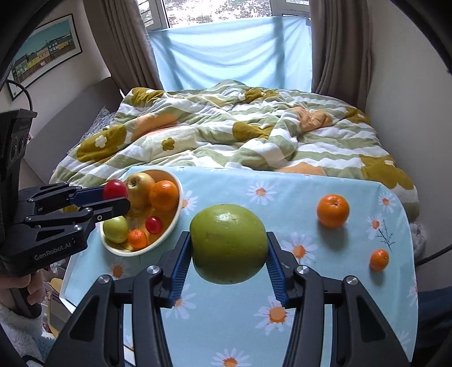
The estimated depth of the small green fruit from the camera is 0.26 metres.
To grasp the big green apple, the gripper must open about 0.04 metres.
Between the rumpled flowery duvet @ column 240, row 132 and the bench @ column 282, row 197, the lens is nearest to the bench.
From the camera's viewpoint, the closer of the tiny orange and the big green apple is the big green apple.
